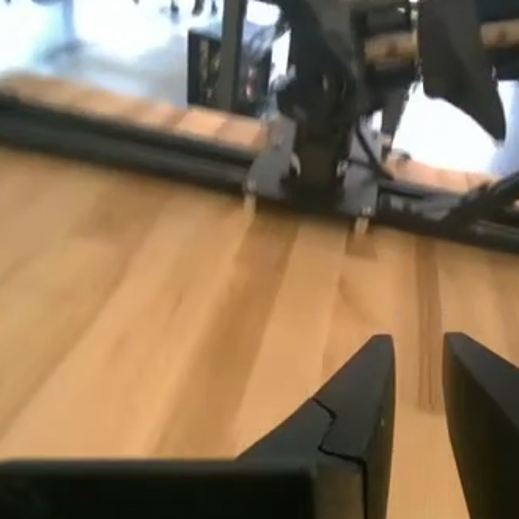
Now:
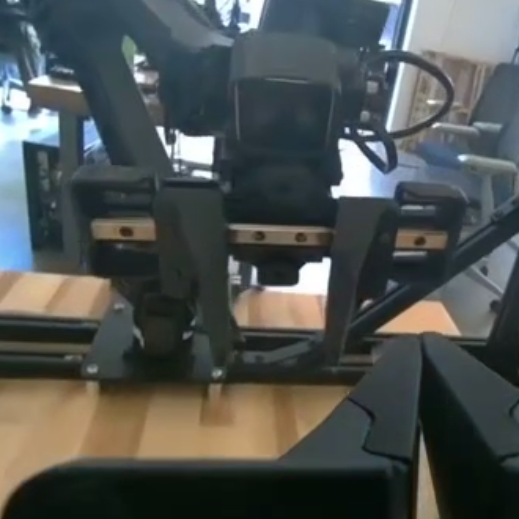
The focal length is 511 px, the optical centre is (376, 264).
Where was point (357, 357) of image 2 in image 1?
[500, 225]
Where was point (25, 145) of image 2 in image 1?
[191, 35]
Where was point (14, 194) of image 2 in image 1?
[175, 83]
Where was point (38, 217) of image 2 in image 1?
[195, 101]
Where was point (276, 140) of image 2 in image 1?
out of view
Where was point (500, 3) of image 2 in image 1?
out of view
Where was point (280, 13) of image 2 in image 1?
out of view
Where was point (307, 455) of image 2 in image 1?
on the gripper
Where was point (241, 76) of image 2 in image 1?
out of view
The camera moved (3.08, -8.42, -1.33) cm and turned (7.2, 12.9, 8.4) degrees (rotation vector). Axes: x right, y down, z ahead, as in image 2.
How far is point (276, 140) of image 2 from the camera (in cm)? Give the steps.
Match in image 1: out of view, so can't triangulate
Estimated depth: about 24.7 cm
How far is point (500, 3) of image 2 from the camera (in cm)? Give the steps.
Match in image 1: out of view, so can't triangulate
Estimated depth: about 385.0 cm
